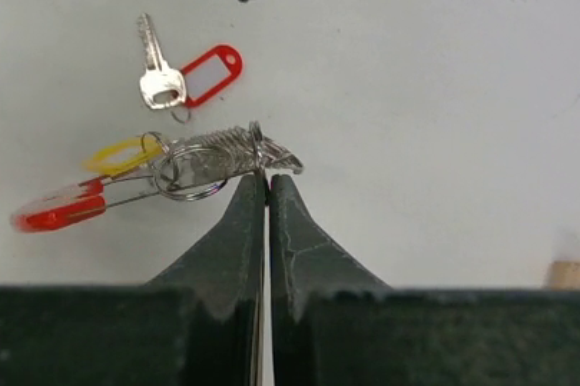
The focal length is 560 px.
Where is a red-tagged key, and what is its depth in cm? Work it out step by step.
Position in the image: (214, 70)
Edge pixels: (197, 58), (220, 90)
Size in pixels = sqrt((220 - 197)^2 + (90 - 58)^2) = 39 px
Actual size: about 2.2 cm
Distance = focal length * actual size / size in pixels = 560 * 2.2 / 39 = 31.6 cm
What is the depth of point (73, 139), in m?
0.271
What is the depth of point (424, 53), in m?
0.413
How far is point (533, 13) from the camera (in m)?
0.498
